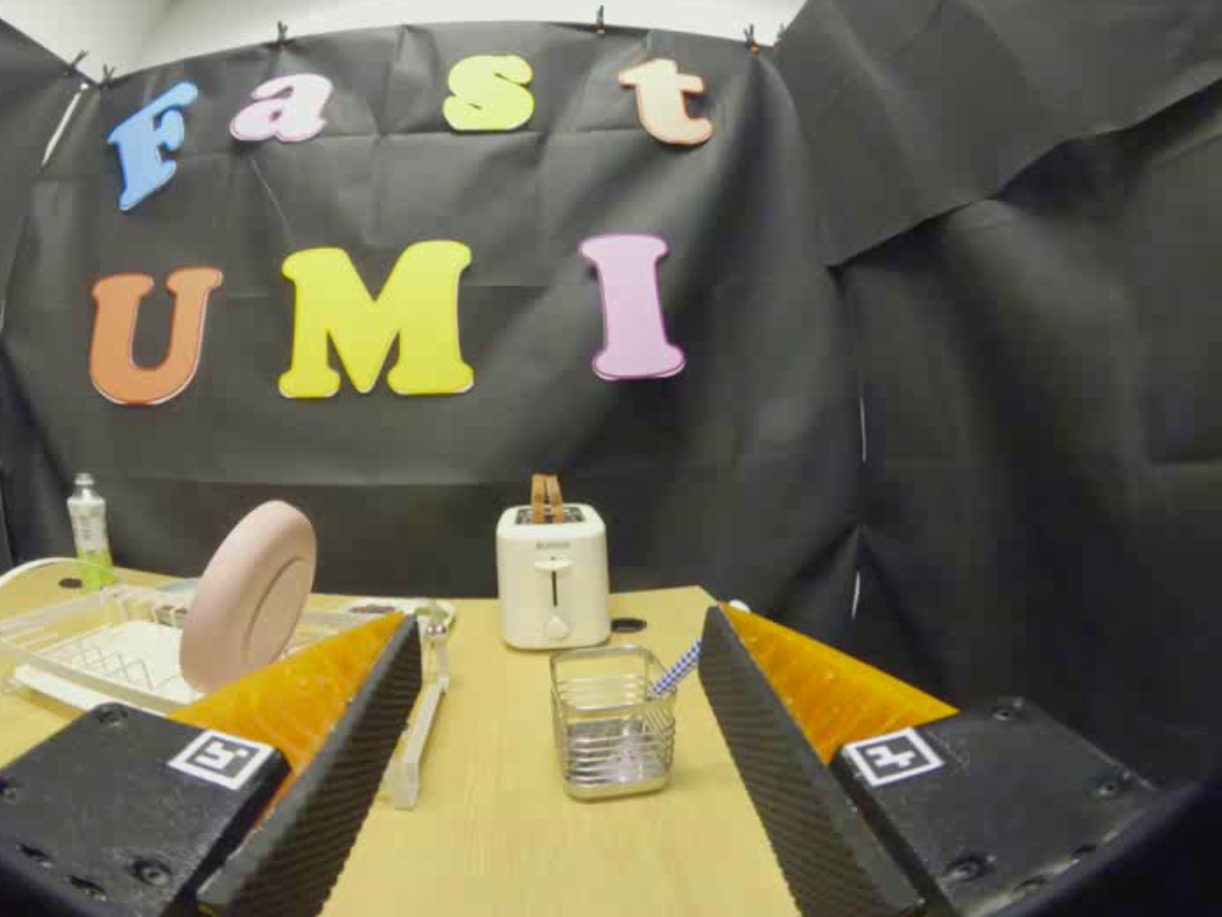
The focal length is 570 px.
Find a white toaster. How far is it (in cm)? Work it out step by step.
Position in the image: (553, 574)
Edge pixels: (496, 578), (605, 574)
Apparent size = sqrt((605 - 496)**2 + (578 - 574)**2) = 109 px
Real size ~ 11.5 cm
Distance from the camera = focal length * real size / apparent size = 570 * 11.5 / 109 = 60.1 cm
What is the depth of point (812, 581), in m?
0.930
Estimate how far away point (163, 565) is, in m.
0.793
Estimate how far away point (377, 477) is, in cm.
87.8
